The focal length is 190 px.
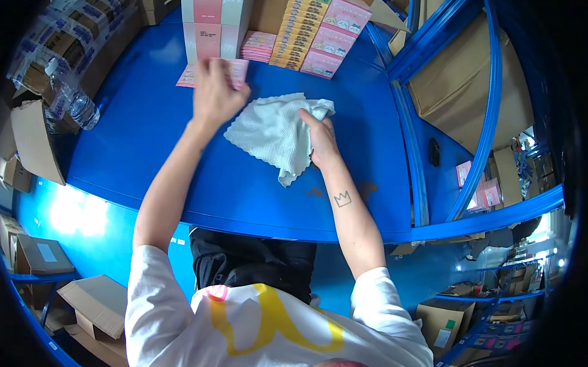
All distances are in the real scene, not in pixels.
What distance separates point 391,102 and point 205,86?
0.573 meters

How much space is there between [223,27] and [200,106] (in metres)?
0.188

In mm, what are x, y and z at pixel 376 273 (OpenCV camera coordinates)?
(153, 166, 302)

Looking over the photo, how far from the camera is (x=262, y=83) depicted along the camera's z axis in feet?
1.344

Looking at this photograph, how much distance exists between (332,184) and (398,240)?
0.869ft

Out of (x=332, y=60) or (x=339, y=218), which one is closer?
(x=339, y=218)

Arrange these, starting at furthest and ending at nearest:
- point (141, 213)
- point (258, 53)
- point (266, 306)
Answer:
point (258, 53) → point (266, 306) → point (141, 213)

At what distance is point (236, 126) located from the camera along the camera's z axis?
0.364 m

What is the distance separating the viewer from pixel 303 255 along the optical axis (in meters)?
0.613

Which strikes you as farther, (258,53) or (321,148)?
(258,53)

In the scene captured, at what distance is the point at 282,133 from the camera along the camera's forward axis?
1.182ft

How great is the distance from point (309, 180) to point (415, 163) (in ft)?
1.166

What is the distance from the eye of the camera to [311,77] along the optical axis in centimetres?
47.4

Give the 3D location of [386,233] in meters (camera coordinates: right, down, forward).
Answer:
(0.228, 0.125, 0.424)

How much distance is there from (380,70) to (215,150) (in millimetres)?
684

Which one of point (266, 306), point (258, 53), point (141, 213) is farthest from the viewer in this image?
point (258, 53)

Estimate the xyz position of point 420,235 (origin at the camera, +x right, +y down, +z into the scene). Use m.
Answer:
(0.353, 0.150, 0.435)

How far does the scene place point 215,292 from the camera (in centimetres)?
36.5

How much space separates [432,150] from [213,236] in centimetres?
75.7

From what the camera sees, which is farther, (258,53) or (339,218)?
(258,53)

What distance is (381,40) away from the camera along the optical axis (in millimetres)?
712

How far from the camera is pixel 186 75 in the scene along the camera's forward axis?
0.347m

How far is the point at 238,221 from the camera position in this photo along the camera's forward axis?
0.328m
